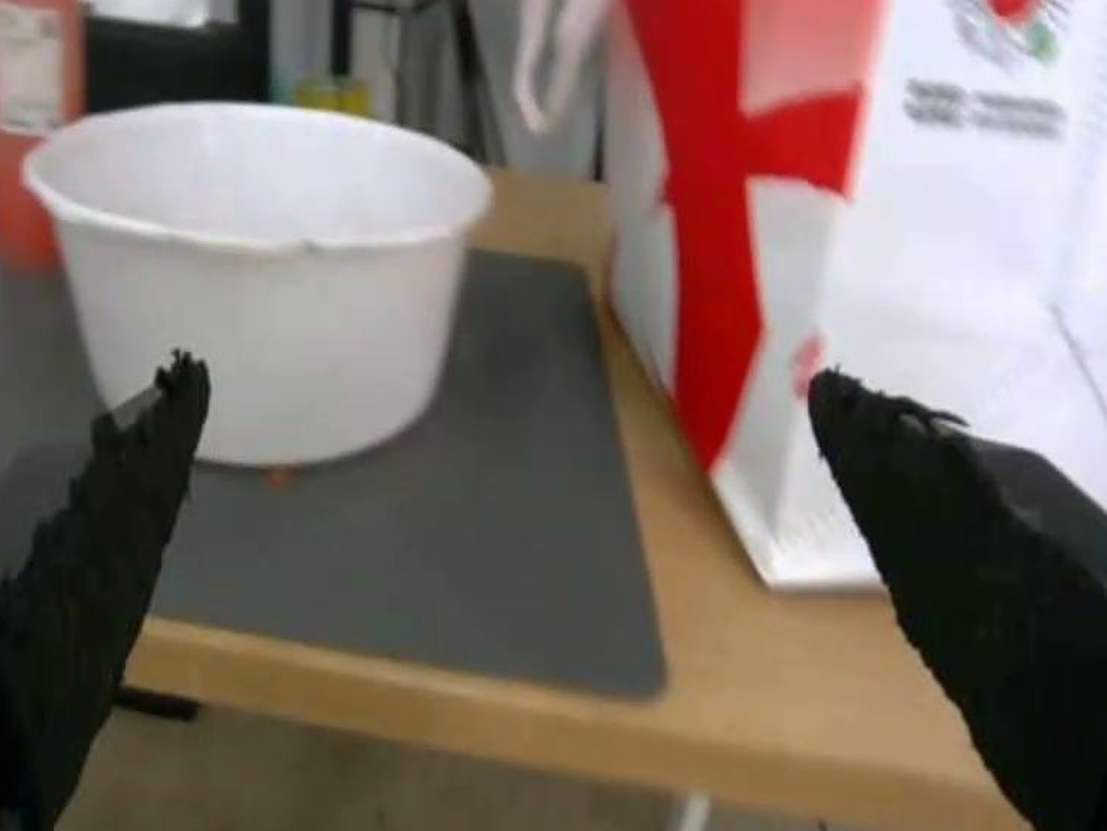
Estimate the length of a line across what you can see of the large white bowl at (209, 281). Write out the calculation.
Actual size ~ 18.1 cm
Edge pixels: (67, 273), (455, 297)
Size in pixels = sqrt((455 - 67)**2 + (297 - 273)**2) = 389 px
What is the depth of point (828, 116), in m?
0.273
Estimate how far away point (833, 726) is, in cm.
27.5
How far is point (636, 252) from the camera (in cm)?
38.9
